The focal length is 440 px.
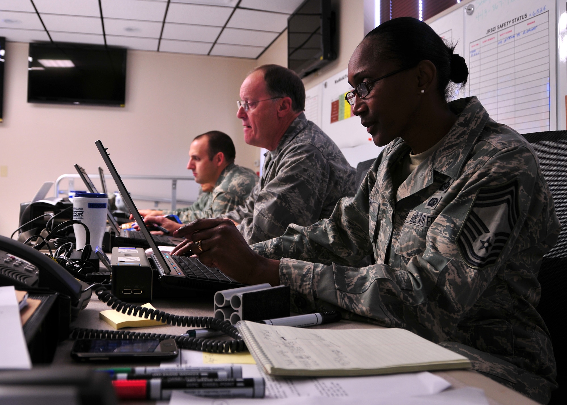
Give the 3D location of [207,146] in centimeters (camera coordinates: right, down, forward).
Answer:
(-53, -39, 308)

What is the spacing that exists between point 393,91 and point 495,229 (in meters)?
0.42

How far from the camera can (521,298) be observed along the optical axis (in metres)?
0.83

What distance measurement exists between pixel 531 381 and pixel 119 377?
0.71m

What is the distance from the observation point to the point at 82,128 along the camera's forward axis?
472 cm

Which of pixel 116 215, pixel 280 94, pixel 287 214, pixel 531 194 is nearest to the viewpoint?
pixel 531 194

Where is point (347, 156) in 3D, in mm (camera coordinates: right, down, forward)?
(429, -313, 2961)

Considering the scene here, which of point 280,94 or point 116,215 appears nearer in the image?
point 280,94

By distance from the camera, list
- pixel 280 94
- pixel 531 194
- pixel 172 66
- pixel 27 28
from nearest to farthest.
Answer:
pixel 531 194
pixel 280 94
pixel 27 28
pixel 172 66

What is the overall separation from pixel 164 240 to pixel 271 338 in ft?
3.49

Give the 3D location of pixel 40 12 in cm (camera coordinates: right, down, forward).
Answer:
(-209, -163, 377)

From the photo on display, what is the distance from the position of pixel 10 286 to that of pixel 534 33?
1801mm

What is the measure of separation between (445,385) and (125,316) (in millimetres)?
416

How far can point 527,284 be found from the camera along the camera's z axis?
0.85 m

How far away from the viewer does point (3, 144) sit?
455 cm

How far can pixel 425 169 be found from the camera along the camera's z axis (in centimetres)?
96

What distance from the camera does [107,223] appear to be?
1.83 meters

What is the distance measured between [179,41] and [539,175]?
4289 millimetres

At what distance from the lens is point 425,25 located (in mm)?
1030

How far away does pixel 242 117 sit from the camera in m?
2.03

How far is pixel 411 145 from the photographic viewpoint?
1070mm

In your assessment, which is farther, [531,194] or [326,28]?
[326,28]

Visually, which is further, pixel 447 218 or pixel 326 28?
pixel 326 28
